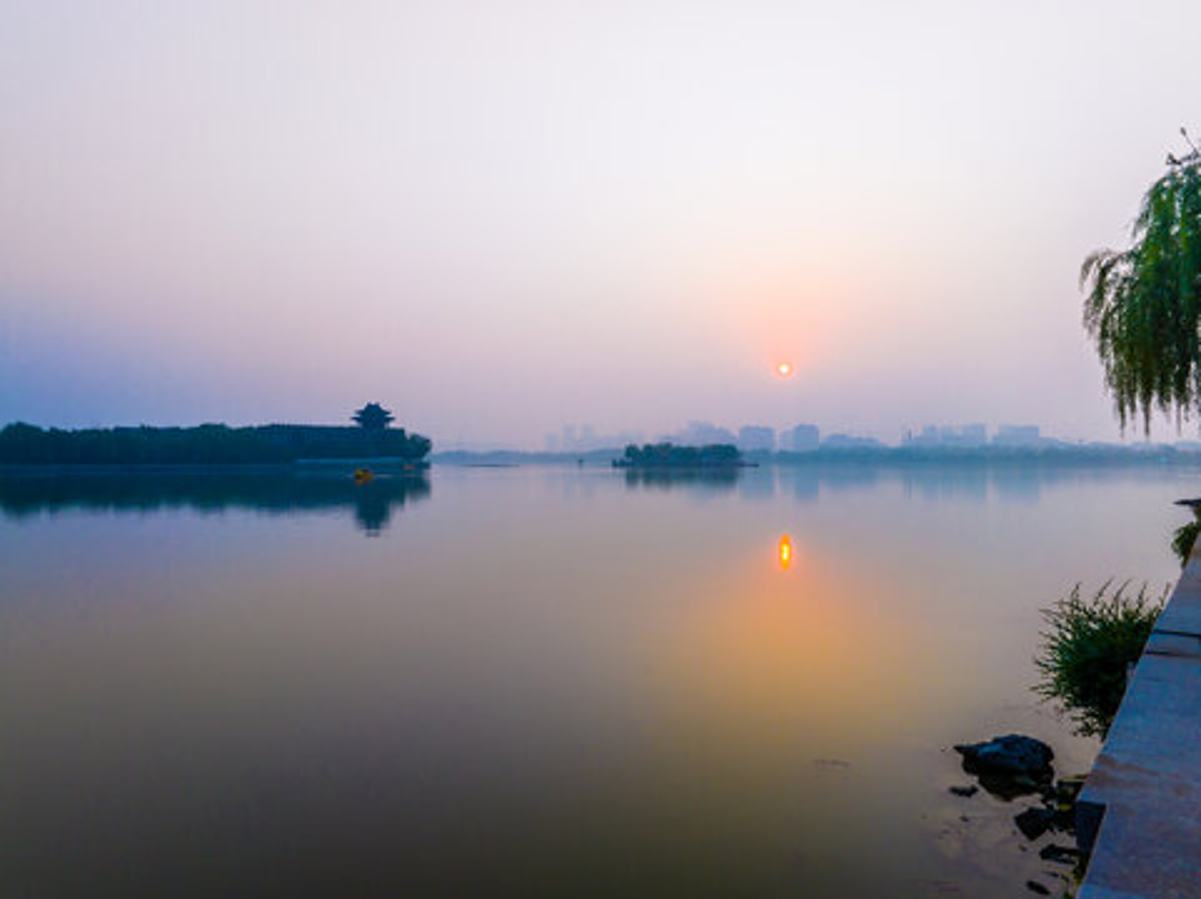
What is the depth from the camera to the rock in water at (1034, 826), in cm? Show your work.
Edges: (1019, 831), (1052, 811)
Real span parallel to the image plane ≈ 33.7 cm
Apparent span = √((1052 - 1019)² + (831 - 811)²) = 39 px
Focal length ≈ 700 px
Distance from the camera = focal length · real span / apparent span = 700 · 33.7 / 39 = 604.9 cm
